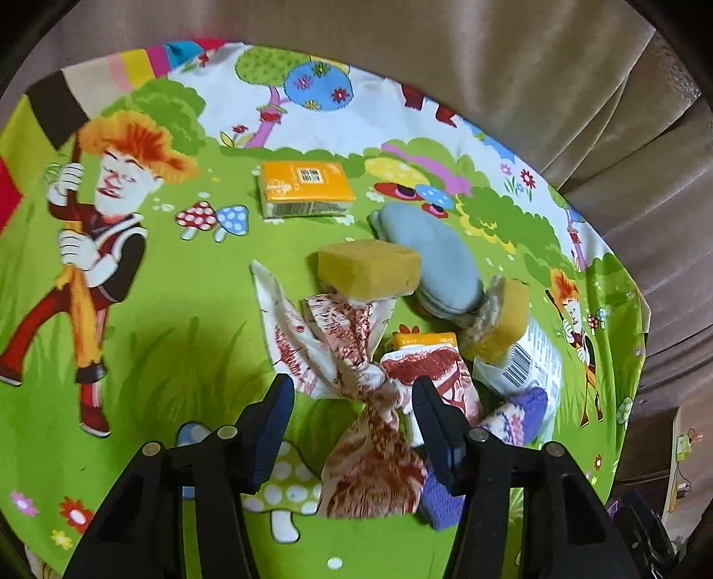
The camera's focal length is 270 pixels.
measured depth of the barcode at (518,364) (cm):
18.0
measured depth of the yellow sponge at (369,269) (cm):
15.6
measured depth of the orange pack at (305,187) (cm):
20.3
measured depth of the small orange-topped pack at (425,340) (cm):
17.6
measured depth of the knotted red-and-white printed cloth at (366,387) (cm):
13.6
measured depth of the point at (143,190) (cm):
17.0
